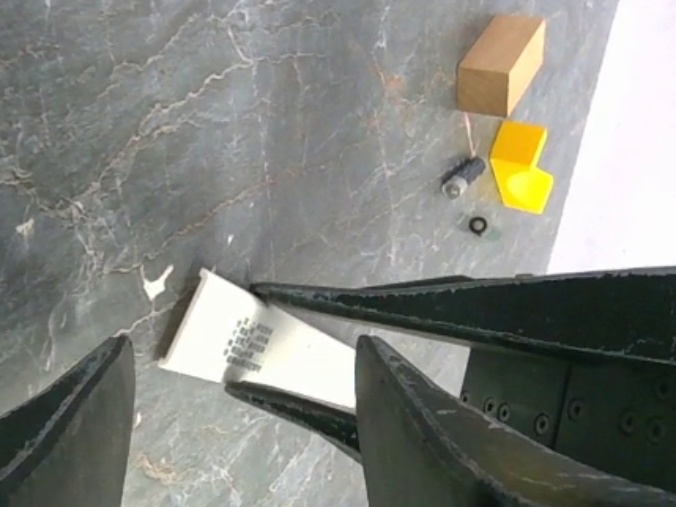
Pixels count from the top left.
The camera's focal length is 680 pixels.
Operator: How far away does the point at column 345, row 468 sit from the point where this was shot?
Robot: roughly 33.9cm
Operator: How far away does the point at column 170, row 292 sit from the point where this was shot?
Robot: roughly 17.6cm
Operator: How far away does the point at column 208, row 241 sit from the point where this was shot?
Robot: roughly 18.6cm
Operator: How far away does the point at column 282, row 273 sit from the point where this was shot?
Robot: roughly 22.8cm
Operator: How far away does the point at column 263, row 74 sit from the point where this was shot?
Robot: roughly 18.8cm
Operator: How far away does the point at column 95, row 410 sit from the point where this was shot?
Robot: roughly 10.2cm
